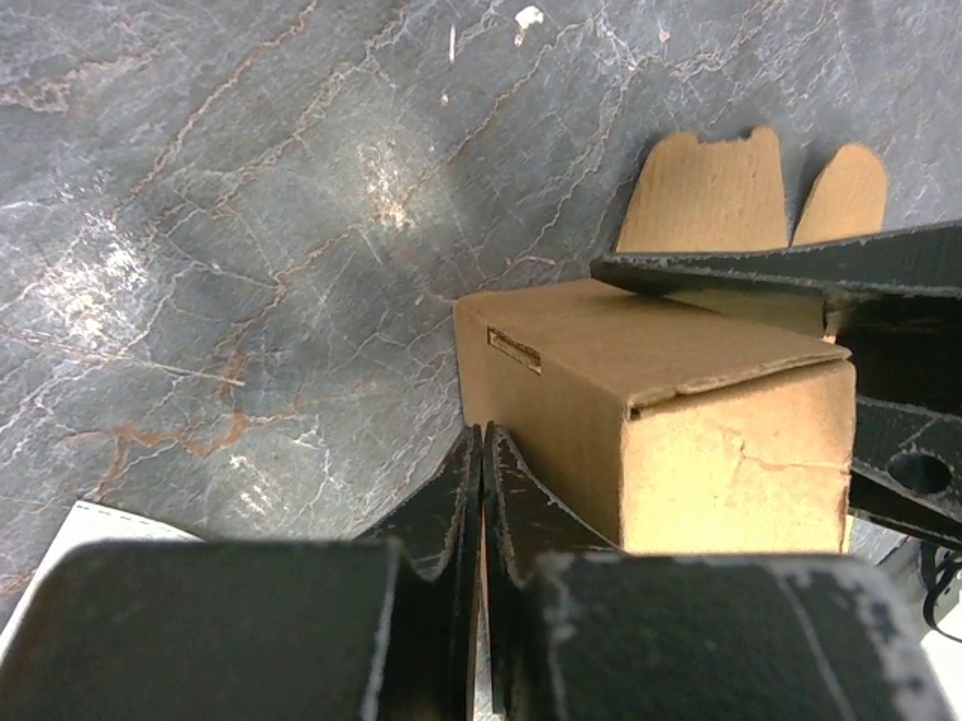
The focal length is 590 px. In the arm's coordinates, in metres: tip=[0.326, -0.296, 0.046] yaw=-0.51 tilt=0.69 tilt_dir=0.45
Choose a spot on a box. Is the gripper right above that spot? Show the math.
Box: pixel (693, 428)
Going straight down, the gripper lands at: (432, 393)
Gap right in the image ~ 0.013 m
Gap up in the image ~ 0.023 m (as if seen from straight overhead; perspective puts the point's pixel below the landing spot)
Image right, in the arm's axes = (cos(yaw), sin(yaw)) = (cos(-0.51), sin(-0.51)) = (0.873, -0.488)
Image up, in the arm's axes = (-sin(yaw), cos(yaw)) = (0.488, 0.873)
Move = gap right * image right + gap up * image up = 0.013 * (0.873, -0.488) + 0.023 * (0.488, 0.873) = (0.023, 0.014) m
New position = tip + move = (0.326, -0.296) + (0.023, 0.014) = (0.349, -0.282) m
Distance to move = sqrt(0.023**2 + 0.014**2) = 0.027 m
Lined up (within 0.02 m)? 0.027 >= 0.02, so no
